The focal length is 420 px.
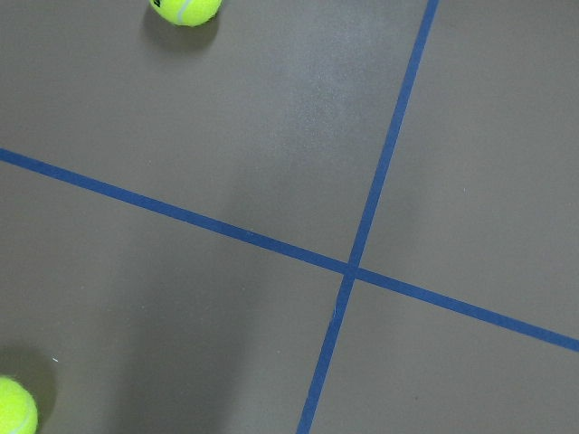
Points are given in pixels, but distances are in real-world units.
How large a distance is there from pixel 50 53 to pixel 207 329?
0.931 feet

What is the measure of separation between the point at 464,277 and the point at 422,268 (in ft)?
0.129

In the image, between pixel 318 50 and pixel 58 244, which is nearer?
pixel 58 244

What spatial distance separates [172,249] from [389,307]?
0.193 metres

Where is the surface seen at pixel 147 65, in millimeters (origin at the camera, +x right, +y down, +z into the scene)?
(-129, -136, 379)

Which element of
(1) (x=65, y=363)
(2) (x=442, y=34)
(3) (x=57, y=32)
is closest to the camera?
(1) (x=65, y=363)

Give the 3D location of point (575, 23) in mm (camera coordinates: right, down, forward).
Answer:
(289, -194, 419)

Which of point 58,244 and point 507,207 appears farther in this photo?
point 507,207

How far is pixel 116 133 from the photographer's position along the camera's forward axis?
36.8cm

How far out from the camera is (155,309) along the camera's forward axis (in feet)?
1.140

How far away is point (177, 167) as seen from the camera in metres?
0.367

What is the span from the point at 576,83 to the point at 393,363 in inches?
12.84

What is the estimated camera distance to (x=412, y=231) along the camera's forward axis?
1.225 ft

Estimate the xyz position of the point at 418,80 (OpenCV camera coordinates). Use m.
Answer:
(0.122, -0.129, 0.397)

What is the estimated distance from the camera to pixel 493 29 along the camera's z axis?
411 mm

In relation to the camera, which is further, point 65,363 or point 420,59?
point 420,59

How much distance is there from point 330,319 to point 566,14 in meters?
0.387

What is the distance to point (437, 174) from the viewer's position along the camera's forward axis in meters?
0.383

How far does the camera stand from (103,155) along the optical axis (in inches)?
14.33

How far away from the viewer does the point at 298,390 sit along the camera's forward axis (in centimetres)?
34.6

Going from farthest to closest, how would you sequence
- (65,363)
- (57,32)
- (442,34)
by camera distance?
(442,34) → (57,32) → (65,363)

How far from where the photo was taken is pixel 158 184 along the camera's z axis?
0.364 m

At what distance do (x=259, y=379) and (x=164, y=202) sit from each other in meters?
0.169
